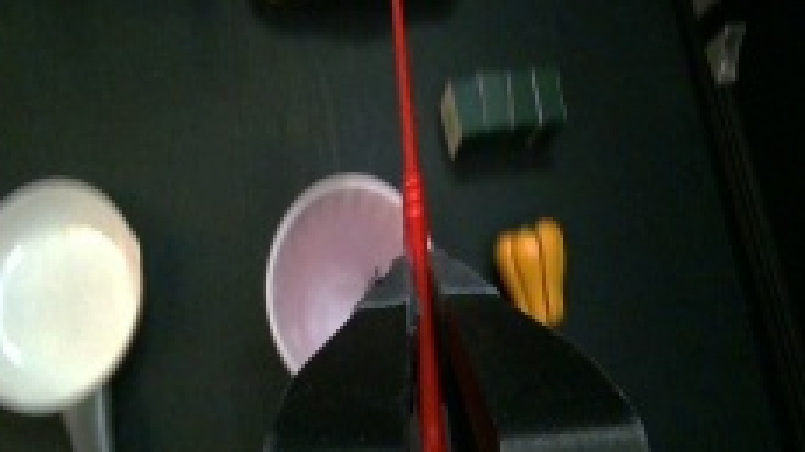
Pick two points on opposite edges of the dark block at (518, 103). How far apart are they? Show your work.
Actual size ≈ 9.4 cm
Edge pixels: (443, 121), (562, 93)
Size in pixels = sqrt((562 - 443)^2 + (121 - 93)^2) = 122 px
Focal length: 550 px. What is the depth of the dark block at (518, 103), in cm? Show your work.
Depth = focal length * actual size / size in pixels = 550 * 9.4 / 122 = 42.4 cm
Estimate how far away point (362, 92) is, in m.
0.428
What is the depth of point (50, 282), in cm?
36.9
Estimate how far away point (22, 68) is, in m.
0.391
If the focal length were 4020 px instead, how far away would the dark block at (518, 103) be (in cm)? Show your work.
Depth = focal length * actual size / size in pixels = 4020 * 9.4 / 122 = 309.7 cm
